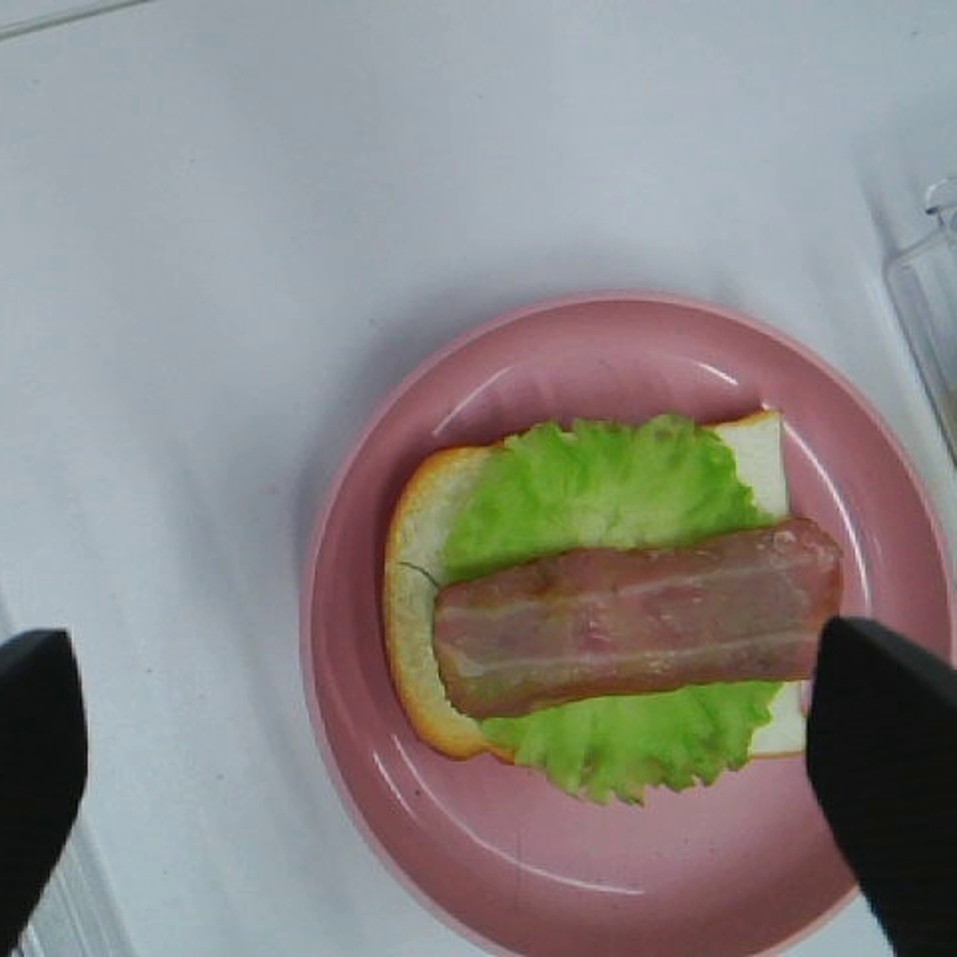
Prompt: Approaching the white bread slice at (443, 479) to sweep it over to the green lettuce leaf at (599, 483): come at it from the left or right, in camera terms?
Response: Left.

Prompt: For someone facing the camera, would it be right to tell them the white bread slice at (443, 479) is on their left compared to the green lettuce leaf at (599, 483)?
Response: No.

